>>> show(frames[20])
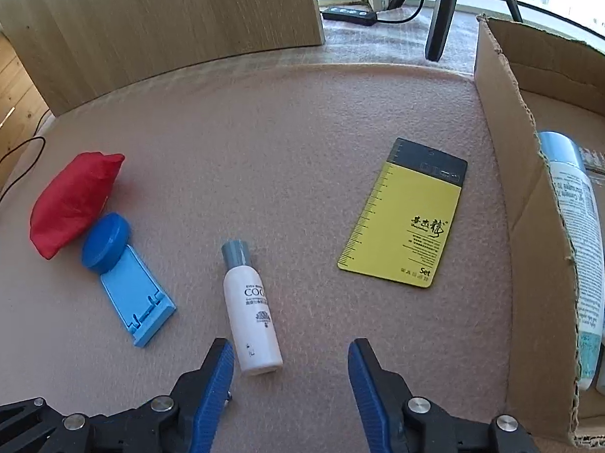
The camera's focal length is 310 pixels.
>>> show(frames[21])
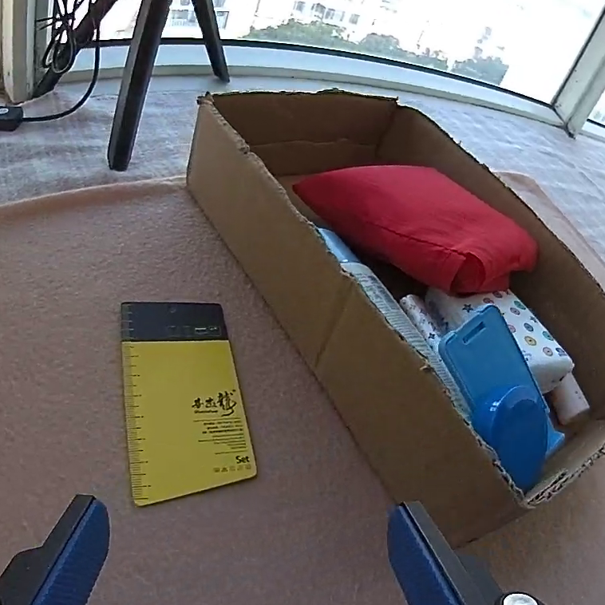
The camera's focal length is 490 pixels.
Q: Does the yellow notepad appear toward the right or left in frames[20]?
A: right
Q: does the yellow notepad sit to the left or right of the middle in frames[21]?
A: left
